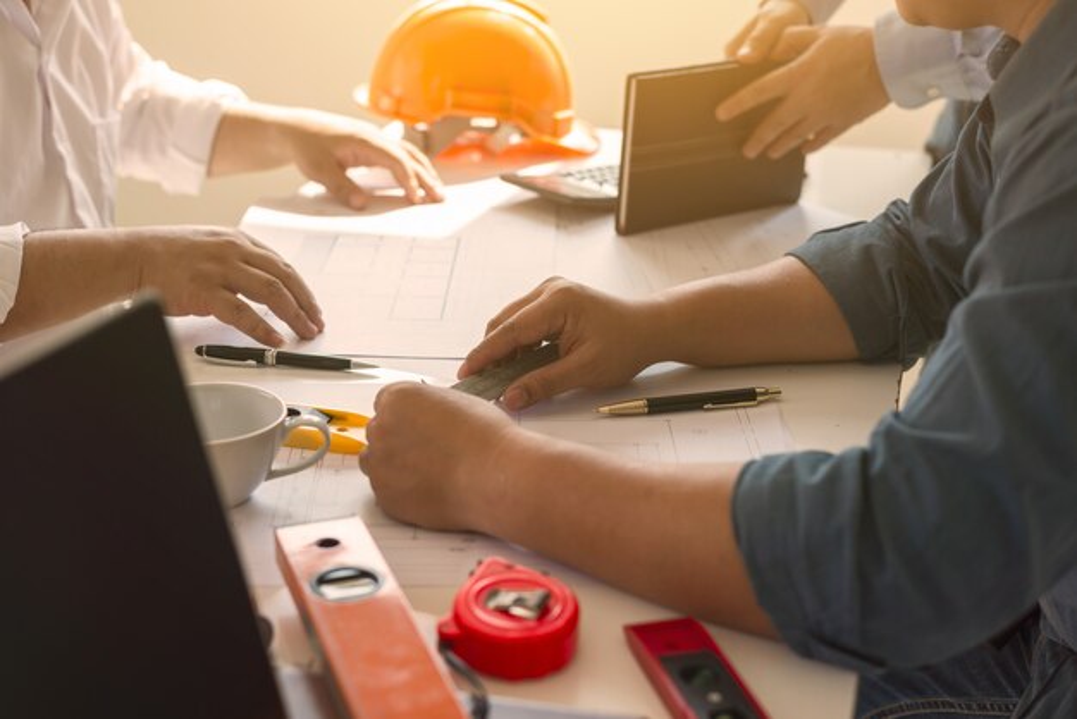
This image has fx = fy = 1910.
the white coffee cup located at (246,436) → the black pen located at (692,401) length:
33.6 cm
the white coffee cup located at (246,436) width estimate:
8.7 cm
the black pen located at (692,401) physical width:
1.1 cm
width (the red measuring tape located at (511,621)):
6.5 cm
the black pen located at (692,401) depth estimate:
135.6 cm
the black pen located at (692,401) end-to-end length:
13.2 cm
